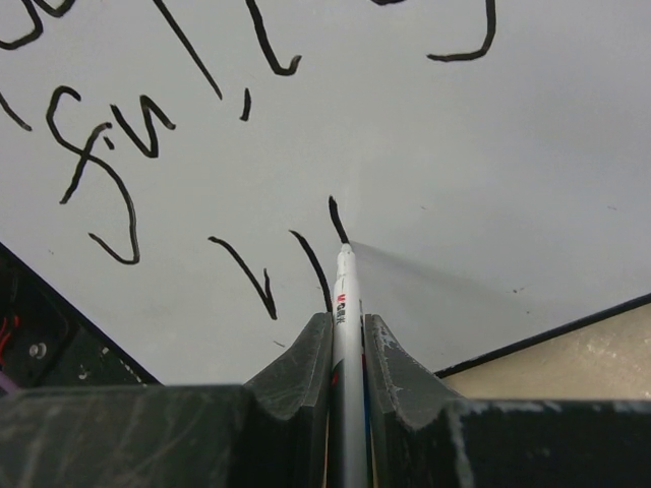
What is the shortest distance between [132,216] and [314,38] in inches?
3.93

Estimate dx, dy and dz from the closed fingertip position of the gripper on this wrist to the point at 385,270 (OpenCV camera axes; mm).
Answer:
(17, -17, 37)

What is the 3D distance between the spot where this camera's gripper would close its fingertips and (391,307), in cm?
5.4

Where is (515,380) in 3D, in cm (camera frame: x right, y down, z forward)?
(10.0, 7.2, 22.4)

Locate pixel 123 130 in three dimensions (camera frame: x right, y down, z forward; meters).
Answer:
(-0.069, -0.039, 0.156)

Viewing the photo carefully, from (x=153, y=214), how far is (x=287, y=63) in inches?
3.20

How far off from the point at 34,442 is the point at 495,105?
140mm

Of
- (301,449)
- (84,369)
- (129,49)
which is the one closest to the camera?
(301,449)

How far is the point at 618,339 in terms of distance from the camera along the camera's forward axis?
0.208m

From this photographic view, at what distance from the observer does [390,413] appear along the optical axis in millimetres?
68

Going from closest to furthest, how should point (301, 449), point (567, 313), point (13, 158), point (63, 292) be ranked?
1. point (301, 449)
2. point (13, 158)
3. point (567, 313)
4. point (63, 292)

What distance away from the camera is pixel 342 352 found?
11.4 centimetres

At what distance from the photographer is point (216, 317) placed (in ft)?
0.689

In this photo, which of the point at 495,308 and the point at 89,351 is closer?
the point at 495,308

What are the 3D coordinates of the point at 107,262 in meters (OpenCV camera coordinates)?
(-0.093, 0.008, 0.194)

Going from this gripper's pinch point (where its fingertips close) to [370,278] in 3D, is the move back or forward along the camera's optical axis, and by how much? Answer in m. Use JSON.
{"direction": "forward", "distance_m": 0.041}

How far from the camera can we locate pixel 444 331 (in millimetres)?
204

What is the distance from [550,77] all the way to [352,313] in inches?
3.66

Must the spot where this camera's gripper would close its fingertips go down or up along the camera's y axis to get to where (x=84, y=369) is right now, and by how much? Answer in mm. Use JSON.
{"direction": "down", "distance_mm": 73}

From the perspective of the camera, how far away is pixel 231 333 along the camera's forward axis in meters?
0.216

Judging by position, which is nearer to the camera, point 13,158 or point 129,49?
point 129,49

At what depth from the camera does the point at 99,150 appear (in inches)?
6.35

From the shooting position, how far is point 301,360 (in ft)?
0.327

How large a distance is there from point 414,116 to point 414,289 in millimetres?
78

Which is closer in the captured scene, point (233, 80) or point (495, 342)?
point (233, 80)

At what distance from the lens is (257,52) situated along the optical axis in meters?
0.134

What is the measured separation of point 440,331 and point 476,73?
4.68 inches
